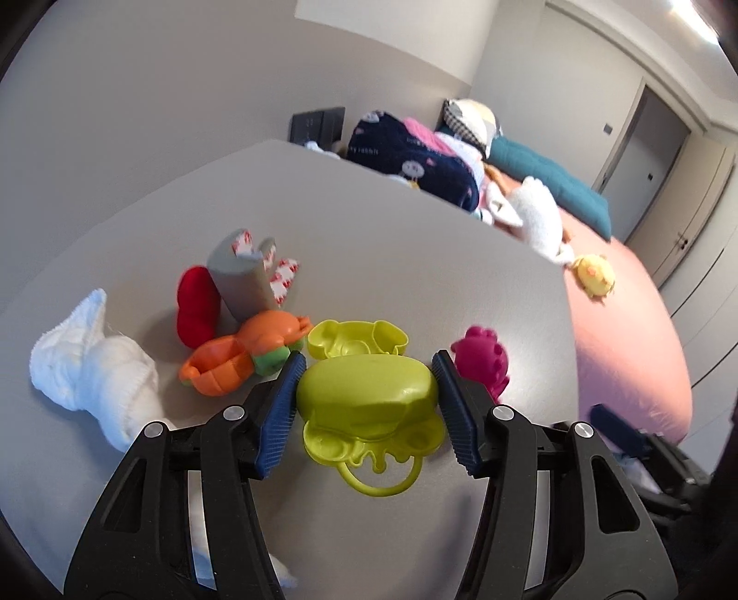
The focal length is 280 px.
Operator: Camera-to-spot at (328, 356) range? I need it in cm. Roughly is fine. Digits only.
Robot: 12
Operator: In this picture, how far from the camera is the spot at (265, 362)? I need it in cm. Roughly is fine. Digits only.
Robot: 14
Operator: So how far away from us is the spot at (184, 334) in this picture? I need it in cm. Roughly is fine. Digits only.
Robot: 14
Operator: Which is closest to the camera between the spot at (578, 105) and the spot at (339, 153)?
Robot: spot at (339, 153)
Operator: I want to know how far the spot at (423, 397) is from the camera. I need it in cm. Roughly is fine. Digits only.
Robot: 10
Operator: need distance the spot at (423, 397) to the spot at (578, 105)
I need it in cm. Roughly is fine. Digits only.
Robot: 314
